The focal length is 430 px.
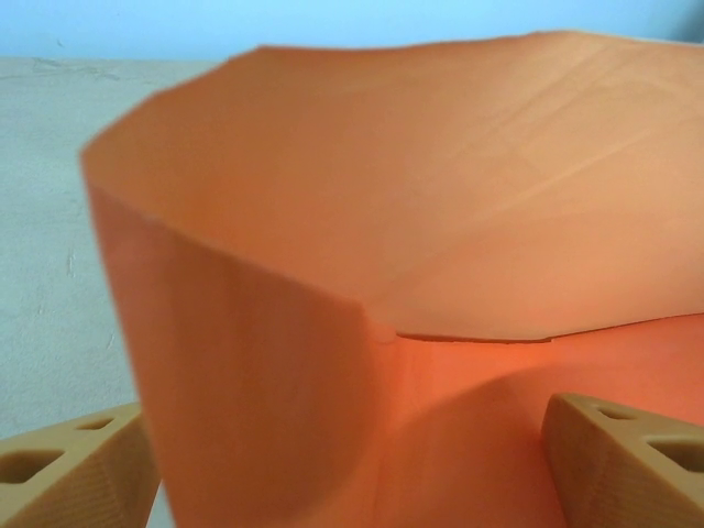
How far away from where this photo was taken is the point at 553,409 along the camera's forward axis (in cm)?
9.1

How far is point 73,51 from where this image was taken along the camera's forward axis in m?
0.440

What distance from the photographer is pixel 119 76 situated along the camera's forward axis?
39.2 centimetres

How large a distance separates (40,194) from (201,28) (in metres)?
0.260

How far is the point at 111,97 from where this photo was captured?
1.221 ft

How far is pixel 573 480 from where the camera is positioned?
83mm

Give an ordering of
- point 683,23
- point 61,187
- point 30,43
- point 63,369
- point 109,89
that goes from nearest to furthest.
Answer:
point 63,369 → point 61,187 → point 109,89 → point 30,43 → point 683,23

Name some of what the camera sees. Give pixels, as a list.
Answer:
- raised paper (363, 220)

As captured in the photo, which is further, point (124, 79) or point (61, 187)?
point (124, 79)

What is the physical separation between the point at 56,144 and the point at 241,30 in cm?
23.7

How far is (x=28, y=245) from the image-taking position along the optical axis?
272mm

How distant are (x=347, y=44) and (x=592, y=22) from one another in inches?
13.38

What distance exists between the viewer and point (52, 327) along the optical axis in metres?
0.243

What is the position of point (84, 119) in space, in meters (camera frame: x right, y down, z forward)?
(-0.217, -0.117, 0.350)

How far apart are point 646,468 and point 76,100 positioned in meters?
0.441

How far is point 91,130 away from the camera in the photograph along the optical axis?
0.344 metres

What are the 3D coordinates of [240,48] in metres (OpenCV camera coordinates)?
(-0.120, -0.238, 0.477)
